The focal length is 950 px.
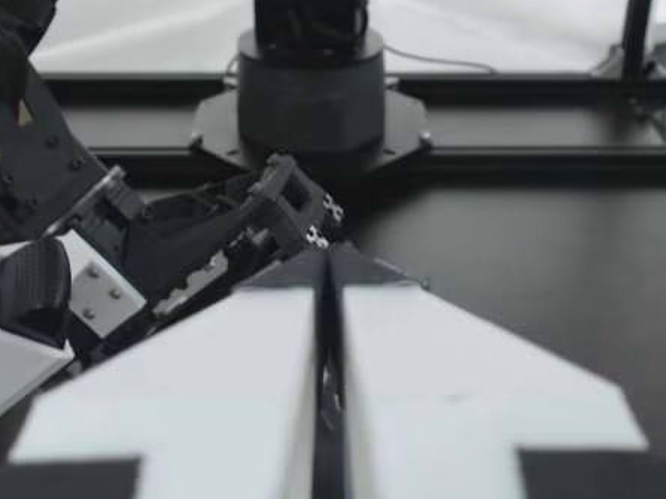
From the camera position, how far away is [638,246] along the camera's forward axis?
678mm

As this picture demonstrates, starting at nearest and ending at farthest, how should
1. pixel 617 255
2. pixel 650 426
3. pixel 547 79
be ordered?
1. pixel 650 426
2. pixel 617 255
3. pixel 547 79

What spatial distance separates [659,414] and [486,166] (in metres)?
0.299

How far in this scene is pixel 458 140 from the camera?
2.709 feet

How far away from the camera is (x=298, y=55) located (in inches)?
28.71

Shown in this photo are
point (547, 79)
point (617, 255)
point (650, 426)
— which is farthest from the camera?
point (547, 79)

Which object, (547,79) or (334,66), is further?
(547,79)

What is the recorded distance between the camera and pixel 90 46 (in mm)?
1017

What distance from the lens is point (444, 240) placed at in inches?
27.01

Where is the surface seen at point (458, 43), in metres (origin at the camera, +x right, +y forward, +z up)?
(0.134, 1.012, 0.221)

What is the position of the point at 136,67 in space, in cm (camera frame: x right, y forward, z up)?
(-20.1, 96.8, 18.6)

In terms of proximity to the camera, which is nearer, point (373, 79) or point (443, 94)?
point (373, 79)

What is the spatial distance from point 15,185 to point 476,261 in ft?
1.216

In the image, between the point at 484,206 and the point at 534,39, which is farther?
the point at 534,39

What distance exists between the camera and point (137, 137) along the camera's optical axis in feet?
2.723

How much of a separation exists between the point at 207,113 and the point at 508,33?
1.229 feet

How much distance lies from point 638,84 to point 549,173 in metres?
0.204

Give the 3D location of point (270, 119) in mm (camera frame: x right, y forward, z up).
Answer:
(-49, 749, 102)

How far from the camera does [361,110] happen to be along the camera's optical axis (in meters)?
0.753

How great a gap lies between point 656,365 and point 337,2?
0.331 meters

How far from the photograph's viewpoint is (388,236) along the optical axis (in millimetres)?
690

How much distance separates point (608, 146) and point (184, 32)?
495mm

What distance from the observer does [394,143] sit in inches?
30.39
